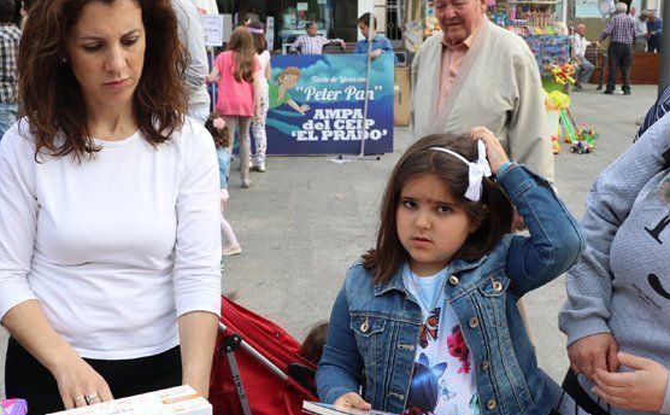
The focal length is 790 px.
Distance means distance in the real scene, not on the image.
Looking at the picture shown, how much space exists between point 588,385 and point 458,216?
548 mm

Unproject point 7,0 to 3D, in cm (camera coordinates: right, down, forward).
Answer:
(-302, -191, 730)

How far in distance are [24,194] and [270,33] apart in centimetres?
2808

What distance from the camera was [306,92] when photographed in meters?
10.2

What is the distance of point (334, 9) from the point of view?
36173 mm

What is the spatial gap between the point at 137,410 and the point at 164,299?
0.78m

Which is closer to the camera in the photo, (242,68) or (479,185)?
(479,185)

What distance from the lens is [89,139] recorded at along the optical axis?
178 cm

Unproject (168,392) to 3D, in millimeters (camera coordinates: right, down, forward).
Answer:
(-240, 265, 1120)

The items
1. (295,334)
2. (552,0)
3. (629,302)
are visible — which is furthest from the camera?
(552,0)

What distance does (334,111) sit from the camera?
33.4 ft

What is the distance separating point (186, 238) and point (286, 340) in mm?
850

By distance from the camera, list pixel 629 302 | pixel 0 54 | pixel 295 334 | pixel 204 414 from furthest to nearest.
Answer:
pixel 0 54 → pixel 295 334 → pixel 629 302 → pixel 204 414

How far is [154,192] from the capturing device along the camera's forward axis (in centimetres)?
179

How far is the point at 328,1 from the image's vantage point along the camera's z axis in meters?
36.0

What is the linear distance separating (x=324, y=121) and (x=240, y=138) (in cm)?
187

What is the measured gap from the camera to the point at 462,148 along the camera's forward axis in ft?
6.69

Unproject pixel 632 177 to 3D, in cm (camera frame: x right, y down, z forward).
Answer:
(72, -7, 193)

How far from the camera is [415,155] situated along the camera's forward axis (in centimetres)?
203

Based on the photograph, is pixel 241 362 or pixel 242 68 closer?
pixel 241 362

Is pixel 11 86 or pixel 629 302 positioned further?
pixel 11 86

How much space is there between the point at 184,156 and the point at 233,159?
8293 mm

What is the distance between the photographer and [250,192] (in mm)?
8279
